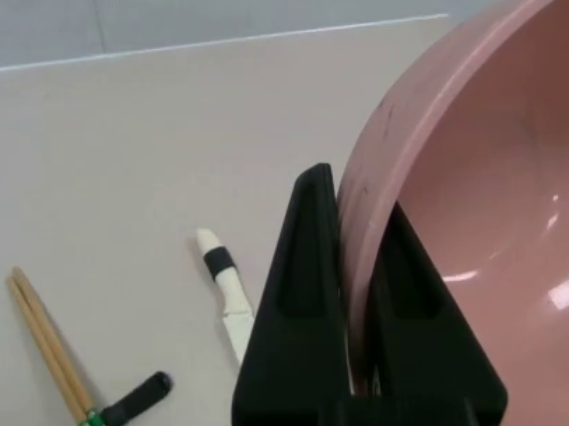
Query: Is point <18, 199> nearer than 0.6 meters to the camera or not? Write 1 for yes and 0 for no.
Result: 1
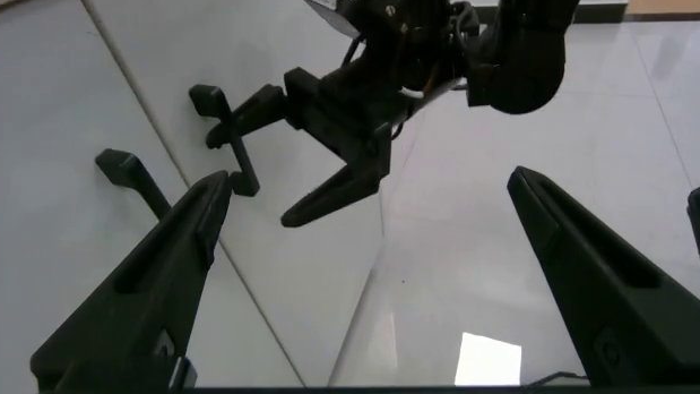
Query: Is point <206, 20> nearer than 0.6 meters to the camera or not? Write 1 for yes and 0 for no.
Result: 1
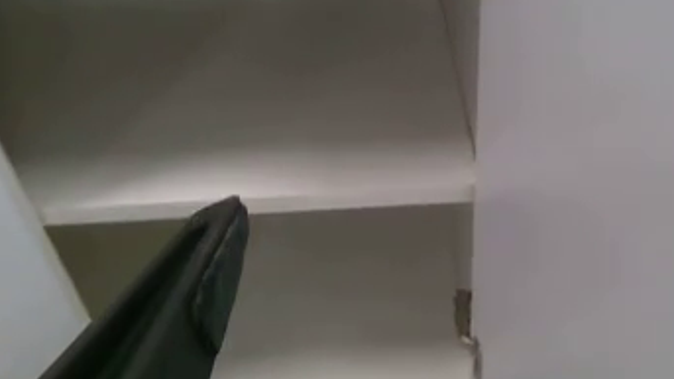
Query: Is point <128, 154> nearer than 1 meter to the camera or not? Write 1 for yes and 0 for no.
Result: 1
